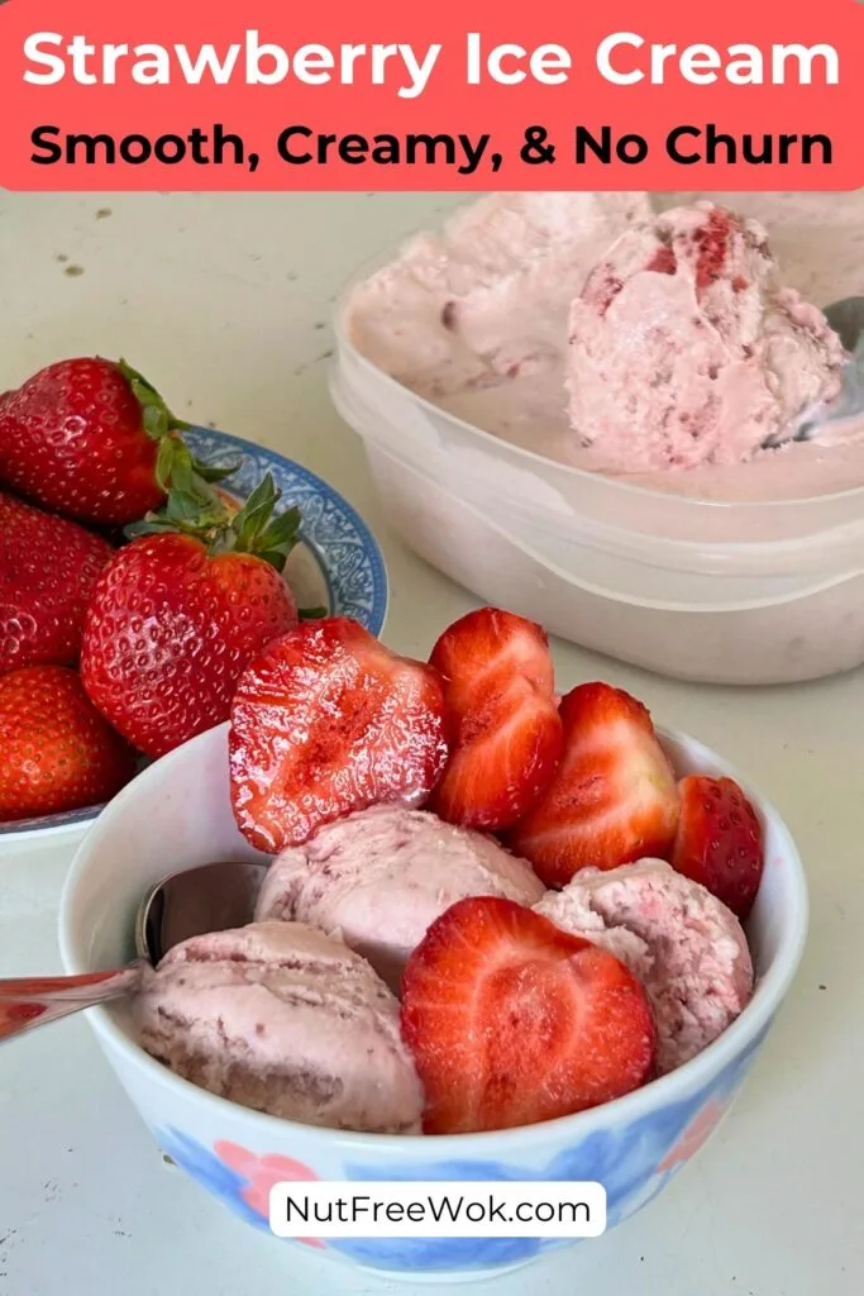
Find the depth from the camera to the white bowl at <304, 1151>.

The camera is 310mm from the white bowl at <304, 1151>.

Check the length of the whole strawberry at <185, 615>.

I'd put the whole strawberry at <185, 615> at 57mm.

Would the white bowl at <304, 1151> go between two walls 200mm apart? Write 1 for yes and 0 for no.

1

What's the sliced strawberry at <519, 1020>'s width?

My estimate is 38mm.

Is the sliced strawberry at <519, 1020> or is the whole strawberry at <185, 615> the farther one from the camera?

I'd go with the whole strawberry.

